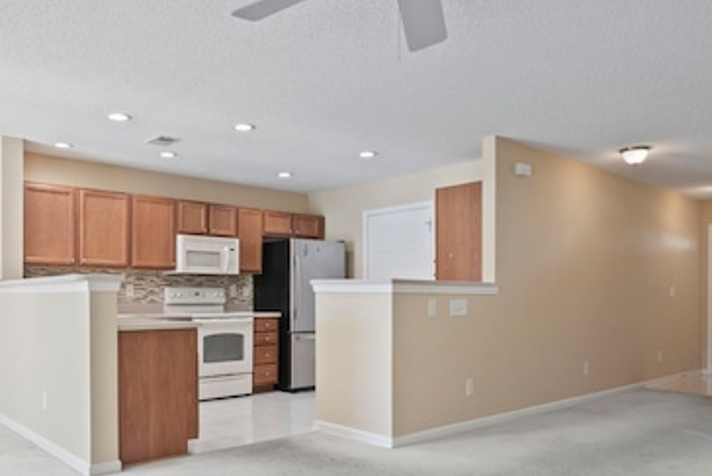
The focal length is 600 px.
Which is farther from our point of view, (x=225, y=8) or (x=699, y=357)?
(x=699, y=357)

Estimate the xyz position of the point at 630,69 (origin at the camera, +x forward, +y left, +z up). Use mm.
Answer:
(3813, -1555, 946)

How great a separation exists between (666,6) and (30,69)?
3.31 metres

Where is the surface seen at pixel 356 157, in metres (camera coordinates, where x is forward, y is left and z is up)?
(5.92, 0.02, 0.75)

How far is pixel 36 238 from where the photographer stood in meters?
5.09

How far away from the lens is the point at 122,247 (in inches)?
225

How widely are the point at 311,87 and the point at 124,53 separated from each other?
1.18 metres

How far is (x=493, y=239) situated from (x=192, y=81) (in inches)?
108

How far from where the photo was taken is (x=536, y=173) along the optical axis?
5.66m

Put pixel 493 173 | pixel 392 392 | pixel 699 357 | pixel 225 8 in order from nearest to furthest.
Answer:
pixel 225 8, pixel 392 392, pixel 493 173, pixel 699 357

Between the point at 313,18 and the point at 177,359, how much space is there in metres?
2.29

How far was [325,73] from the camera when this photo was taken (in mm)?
3698

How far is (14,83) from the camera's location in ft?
11.8

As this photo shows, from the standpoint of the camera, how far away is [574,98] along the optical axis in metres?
4.31

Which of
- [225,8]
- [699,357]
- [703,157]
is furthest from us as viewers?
[699,357]

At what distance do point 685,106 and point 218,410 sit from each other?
439 cm

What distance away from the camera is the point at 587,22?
3.17m

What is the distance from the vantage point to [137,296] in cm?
608

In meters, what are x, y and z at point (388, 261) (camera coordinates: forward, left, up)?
(7.07, -0.34, -0.29)

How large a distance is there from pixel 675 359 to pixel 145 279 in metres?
6.62

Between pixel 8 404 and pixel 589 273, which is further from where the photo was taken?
pixel 589 273

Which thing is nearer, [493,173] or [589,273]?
[493,173]

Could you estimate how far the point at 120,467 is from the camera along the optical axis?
11.1 ft
